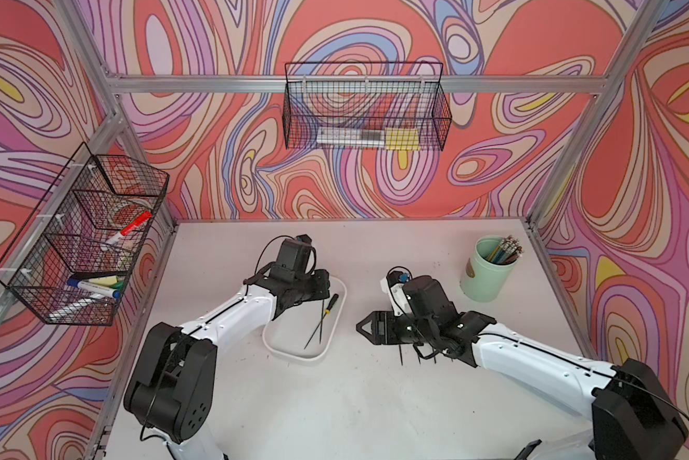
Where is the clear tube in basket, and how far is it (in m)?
(370, 138), 0.835 m
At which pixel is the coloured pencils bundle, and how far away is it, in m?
(507, 250), 0.917 m
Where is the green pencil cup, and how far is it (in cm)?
(483, 279), 98.9 cm
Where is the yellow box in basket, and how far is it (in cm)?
(394, 135), 92.7 cm
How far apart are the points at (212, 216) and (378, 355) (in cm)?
71.2
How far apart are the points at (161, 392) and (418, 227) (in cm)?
92.1
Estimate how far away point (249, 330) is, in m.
0.605
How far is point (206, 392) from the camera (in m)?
0.483
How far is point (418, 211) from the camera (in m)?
1.253
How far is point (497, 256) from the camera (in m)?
0.958
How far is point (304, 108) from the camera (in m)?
0.991
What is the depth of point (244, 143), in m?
1.063
